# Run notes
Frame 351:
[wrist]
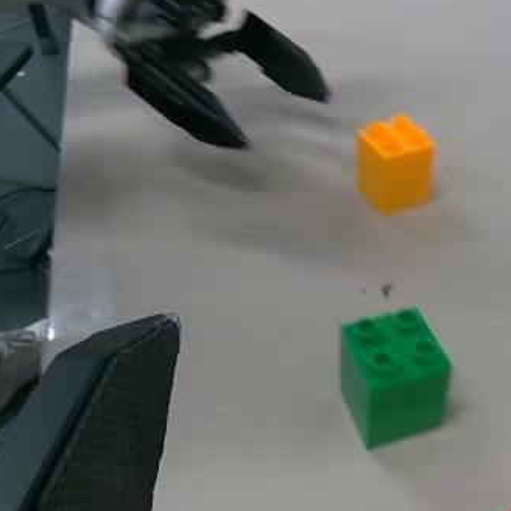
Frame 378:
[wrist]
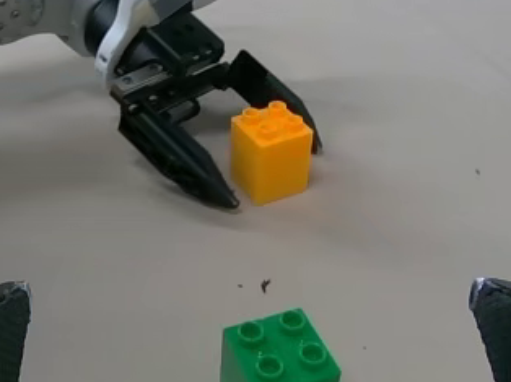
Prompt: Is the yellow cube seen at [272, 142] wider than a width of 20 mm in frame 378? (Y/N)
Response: Y.

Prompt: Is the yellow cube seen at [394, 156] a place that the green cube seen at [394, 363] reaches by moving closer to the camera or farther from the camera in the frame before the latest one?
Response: farther

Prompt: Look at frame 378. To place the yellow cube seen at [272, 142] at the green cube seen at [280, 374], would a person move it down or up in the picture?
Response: down

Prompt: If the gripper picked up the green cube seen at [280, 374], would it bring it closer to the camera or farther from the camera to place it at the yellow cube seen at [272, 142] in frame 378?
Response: farther

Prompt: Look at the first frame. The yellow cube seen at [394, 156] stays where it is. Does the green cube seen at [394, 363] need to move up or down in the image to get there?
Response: up

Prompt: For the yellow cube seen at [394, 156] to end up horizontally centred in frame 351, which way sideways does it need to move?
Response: left

